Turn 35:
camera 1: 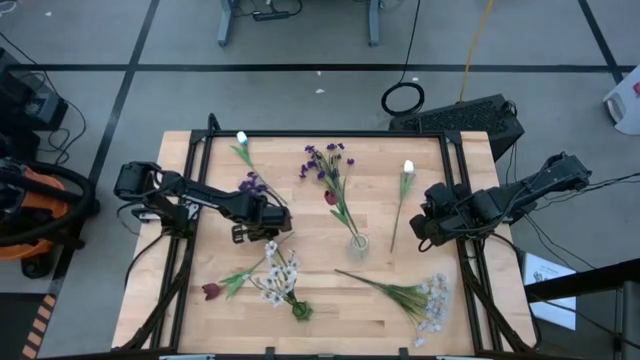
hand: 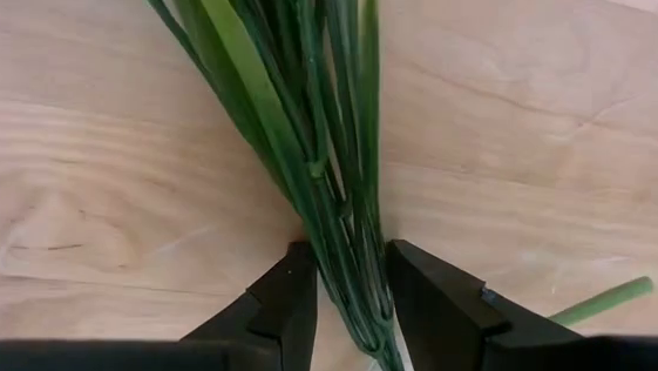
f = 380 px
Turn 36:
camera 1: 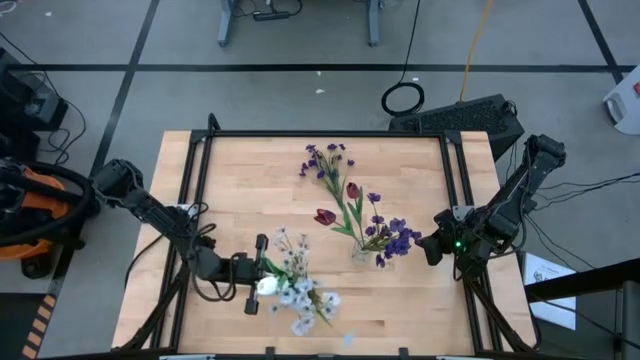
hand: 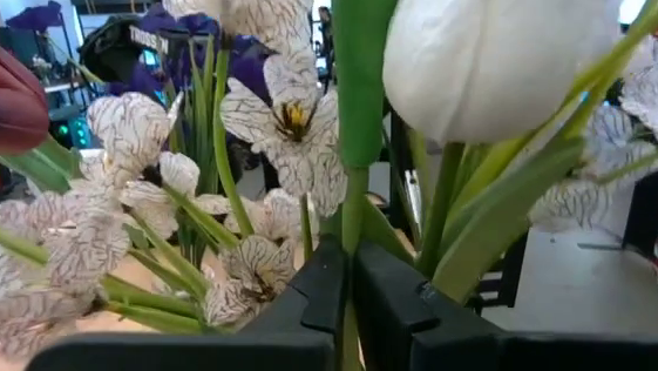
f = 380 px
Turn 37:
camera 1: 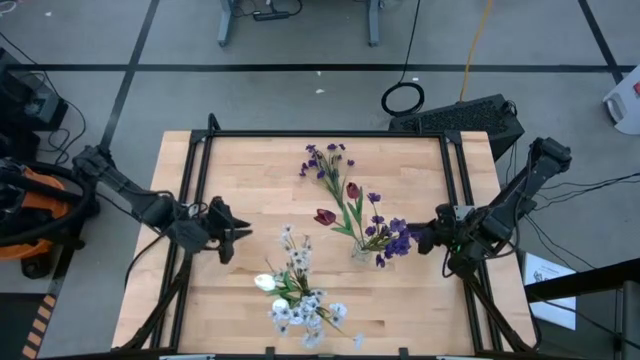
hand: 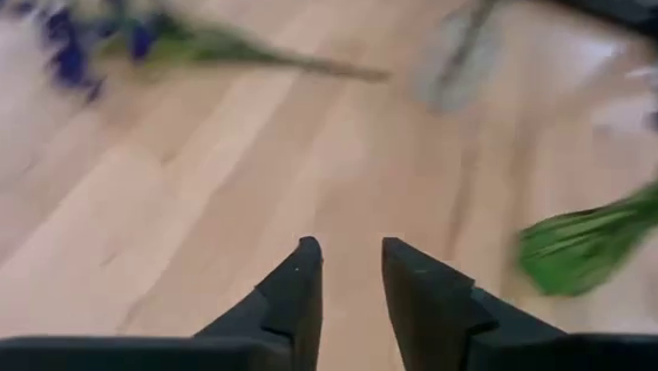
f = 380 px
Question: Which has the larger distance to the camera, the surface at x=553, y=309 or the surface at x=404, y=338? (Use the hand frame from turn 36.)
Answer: The surface at x=553, y=309.

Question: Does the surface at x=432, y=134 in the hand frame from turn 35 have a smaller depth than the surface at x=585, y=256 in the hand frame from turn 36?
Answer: Yes.

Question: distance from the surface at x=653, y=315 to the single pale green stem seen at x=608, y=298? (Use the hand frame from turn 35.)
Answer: 21 mm.

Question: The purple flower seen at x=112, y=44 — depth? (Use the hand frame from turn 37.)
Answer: 361 mm.

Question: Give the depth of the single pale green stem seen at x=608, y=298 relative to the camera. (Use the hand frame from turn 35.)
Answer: 124 mm.

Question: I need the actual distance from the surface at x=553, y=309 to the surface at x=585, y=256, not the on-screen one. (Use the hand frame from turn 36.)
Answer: 622 mm.

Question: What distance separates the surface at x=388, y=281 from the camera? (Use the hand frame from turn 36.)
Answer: 77 mm.

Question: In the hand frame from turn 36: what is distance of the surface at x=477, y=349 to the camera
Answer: 41 mm.

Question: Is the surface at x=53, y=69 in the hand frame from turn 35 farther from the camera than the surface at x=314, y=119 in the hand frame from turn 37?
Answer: No.

